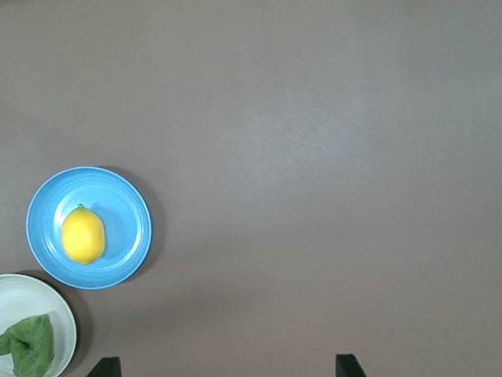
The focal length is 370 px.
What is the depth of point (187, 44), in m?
0.579
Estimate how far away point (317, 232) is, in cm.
61.9
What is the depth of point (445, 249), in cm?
63.1
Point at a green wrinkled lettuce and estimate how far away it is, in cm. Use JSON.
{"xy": [26, 339], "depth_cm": 58.8}
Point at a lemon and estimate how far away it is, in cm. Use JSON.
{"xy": [83, 231], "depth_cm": 53.9}
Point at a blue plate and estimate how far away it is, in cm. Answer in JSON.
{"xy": [95, 188], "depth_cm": 59.0}
